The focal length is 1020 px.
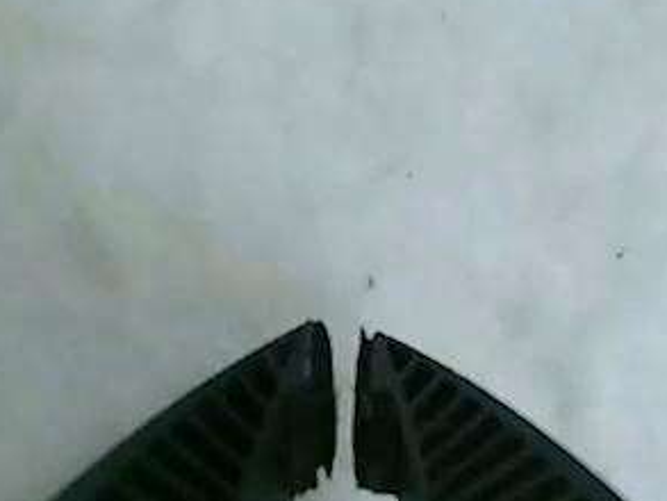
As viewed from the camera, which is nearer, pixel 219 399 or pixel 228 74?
pixel 219 399

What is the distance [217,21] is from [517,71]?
4.4 centimetres

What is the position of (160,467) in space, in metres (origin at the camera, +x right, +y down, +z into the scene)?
(-0.017, 0.022, 0.105)

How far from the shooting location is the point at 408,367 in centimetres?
12.1

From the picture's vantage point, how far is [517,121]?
0.147m

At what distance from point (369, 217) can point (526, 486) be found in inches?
2.18

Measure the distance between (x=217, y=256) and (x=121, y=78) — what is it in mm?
29

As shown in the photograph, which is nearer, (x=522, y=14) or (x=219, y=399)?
(x=219, y=399)

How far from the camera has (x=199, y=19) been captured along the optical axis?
0.488 ft

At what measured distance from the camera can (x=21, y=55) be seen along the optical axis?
0.487 feet

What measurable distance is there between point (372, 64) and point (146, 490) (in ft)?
0.233

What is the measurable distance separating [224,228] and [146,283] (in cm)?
1.3

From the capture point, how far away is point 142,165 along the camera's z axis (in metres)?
0.147

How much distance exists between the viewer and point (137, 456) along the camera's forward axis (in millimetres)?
106

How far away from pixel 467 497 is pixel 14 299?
0.075 metres

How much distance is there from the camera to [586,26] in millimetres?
148

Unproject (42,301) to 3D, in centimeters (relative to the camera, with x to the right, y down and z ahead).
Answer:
(-4.0, 0.7, 14.5)

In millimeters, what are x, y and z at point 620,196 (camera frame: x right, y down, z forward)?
(41, -8, 145)

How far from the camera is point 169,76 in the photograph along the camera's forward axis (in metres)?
0.148

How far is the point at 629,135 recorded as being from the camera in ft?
0.480
